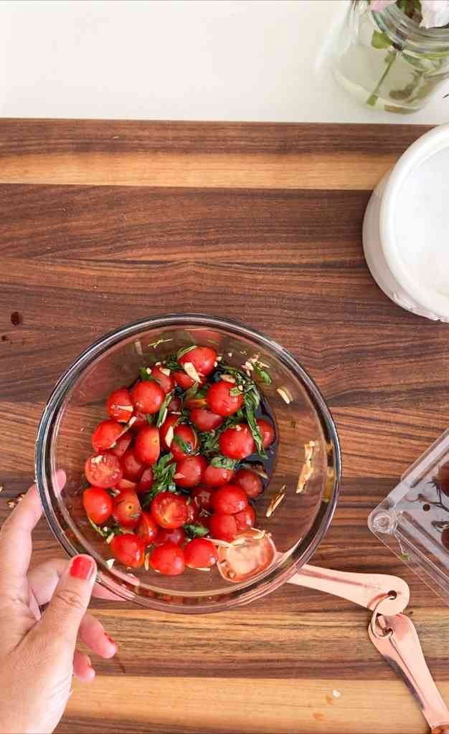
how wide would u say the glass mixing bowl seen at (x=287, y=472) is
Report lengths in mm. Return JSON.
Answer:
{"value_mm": 187}
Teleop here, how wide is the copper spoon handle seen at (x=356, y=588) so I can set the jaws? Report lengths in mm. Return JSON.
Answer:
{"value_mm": 19}
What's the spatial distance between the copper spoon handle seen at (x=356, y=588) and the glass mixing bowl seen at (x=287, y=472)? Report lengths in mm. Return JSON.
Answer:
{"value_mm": 89}
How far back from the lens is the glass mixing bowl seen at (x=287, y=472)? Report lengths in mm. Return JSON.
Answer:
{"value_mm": 656}
